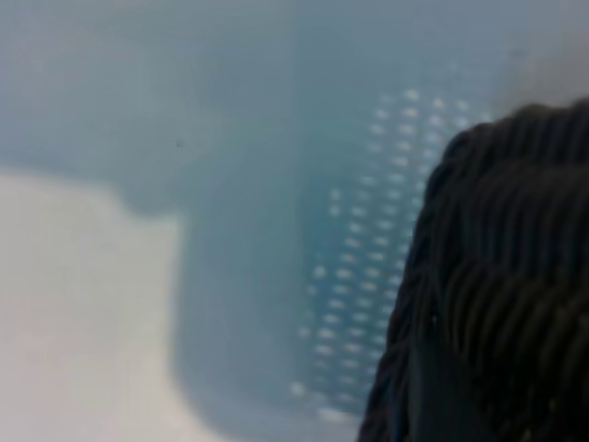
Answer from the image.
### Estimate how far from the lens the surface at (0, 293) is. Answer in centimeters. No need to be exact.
13

